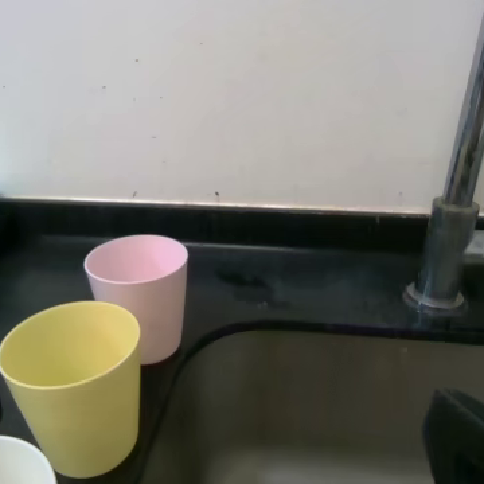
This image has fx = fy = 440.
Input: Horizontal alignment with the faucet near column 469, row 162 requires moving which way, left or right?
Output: right
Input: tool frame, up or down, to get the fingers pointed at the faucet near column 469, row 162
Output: down
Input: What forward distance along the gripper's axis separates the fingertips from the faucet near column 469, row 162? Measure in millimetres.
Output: 274
